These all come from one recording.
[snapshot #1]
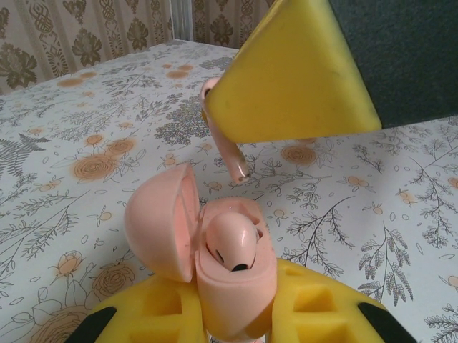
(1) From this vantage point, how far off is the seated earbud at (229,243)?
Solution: 65 mm.
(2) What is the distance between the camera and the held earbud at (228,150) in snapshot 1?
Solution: 84 mm.
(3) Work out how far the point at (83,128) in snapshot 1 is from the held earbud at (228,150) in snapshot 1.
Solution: 331 mm.
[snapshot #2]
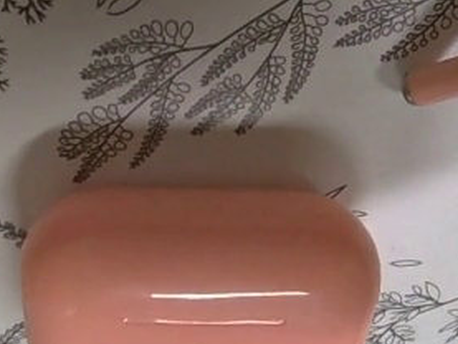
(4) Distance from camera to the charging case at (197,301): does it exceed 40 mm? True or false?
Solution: True.
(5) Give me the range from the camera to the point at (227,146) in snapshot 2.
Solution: 111 mm.
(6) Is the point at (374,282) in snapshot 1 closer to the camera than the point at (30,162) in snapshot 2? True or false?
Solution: False.
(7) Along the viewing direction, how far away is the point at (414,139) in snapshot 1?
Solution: 347 mm.
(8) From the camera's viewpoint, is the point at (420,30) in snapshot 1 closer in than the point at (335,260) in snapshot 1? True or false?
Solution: True.
